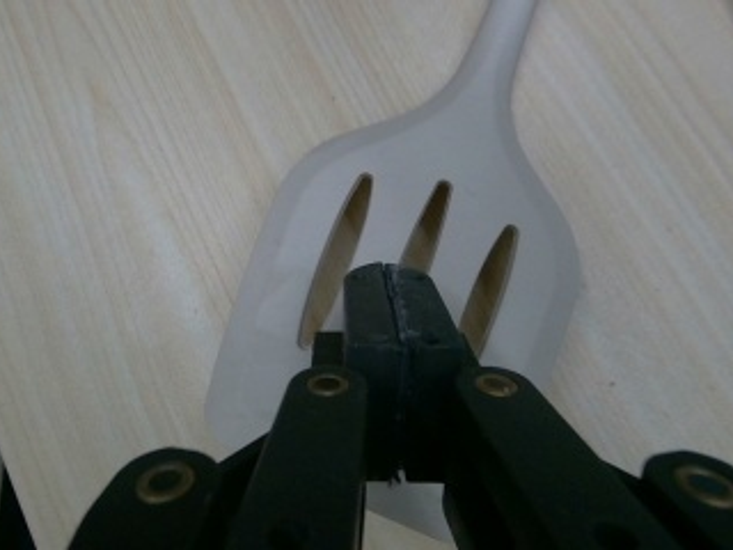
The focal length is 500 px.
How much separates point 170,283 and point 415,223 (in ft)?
0.240

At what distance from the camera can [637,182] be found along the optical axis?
14.6cm

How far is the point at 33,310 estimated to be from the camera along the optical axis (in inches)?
5.61

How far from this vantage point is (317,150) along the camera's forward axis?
5.23 inches

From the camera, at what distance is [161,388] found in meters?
0.139

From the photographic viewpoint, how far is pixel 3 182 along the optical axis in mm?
149

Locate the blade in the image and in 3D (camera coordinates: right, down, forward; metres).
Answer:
[429, 147], at (0.018, -0.036, 0.142)

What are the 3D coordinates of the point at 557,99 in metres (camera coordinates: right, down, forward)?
(0.056, -0.052, 0.150)

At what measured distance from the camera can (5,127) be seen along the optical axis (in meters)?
0.151

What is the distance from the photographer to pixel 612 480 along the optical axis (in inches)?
2.11

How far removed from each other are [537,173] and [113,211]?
12.6 centimetres

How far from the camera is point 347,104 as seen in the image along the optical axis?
0.493ft

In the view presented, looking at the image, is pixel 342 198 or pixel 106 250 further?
pixel 106 250

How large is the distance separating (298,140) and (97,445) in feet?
0.347

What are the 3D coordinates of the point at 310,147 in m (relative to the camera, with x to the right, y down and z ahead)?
(-0.017, -0.038, 0.149)

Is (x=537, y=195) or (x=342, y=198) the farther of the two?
(x=537, y=195)

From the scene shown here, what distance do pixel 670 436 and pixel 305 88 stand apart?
14.1 centimetres
